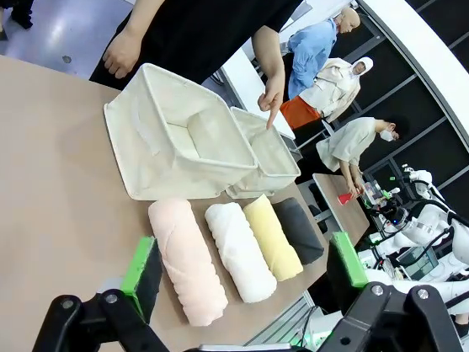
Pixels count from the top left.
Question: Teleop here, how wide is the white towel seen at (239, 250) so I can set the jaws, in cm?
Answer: About 8.1 centimetres.

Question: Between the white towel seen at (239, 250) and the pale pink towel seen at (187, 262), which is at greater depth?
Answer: The white towel.

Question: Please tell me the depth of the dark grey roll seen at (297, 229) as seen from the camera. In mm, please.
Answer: About 872 millimetres.

